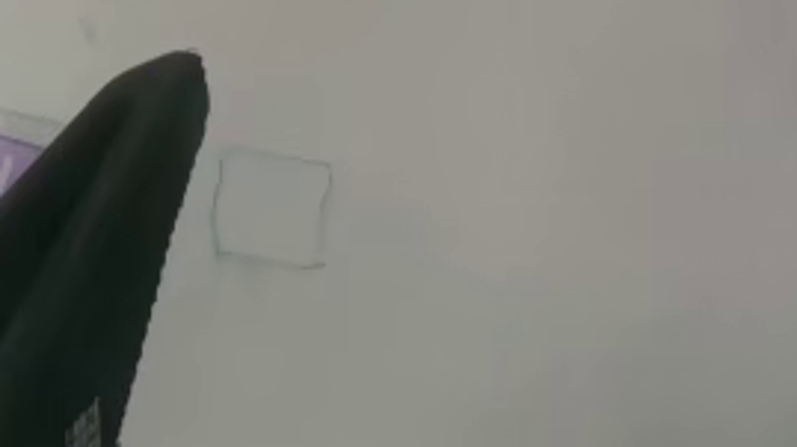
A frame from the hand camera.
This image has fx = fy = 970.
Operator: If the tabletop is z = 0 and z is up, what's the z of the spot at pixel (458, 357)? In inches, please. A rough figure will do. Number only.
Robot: 0
